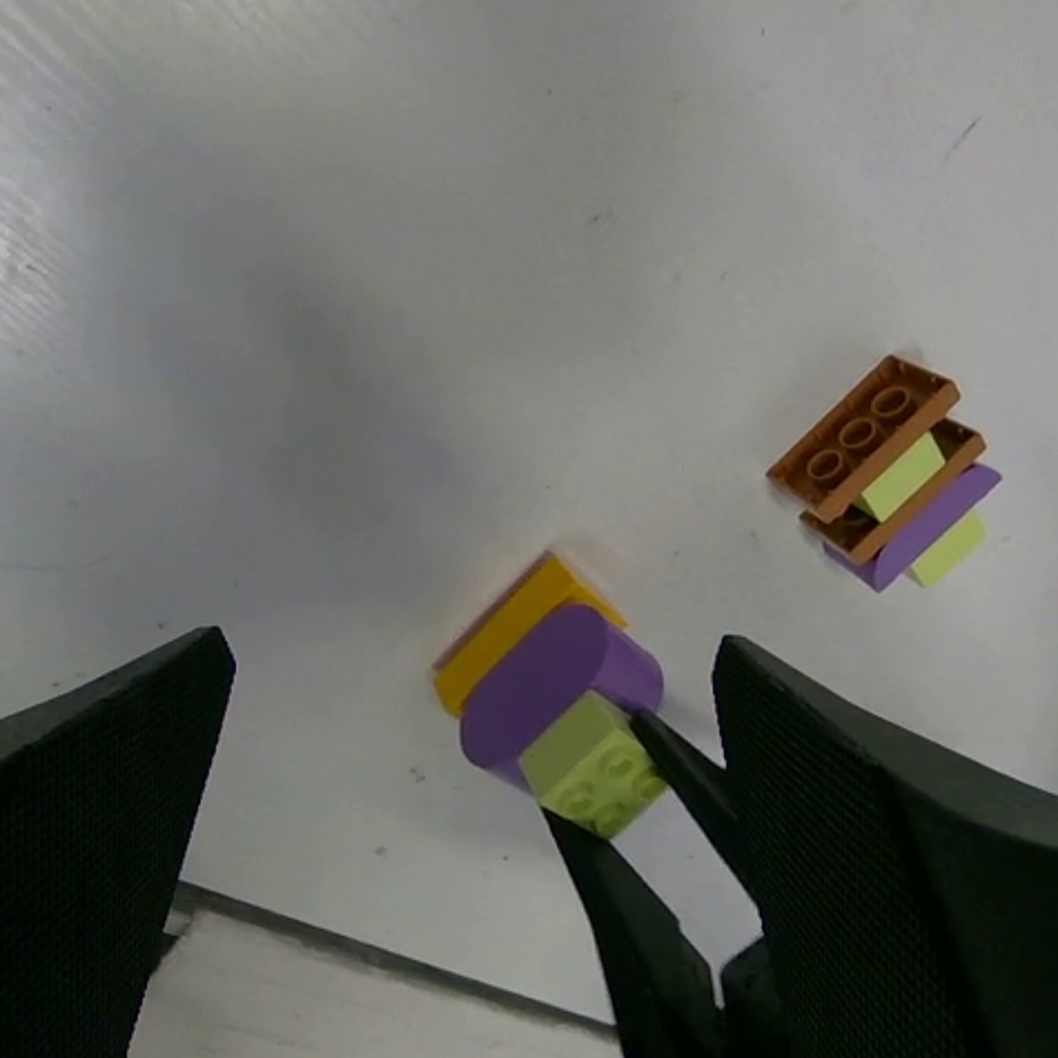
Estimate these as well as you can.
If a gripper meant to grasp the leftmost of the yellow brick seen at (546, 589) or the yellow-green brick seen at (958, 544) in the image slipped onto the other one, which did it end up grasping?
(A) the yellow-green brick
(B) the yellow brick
(A) the yellow-green brick
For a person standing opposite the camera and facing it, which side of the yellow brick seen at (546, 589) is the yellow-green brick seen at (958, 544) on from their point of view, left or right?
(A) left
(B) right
(A) left
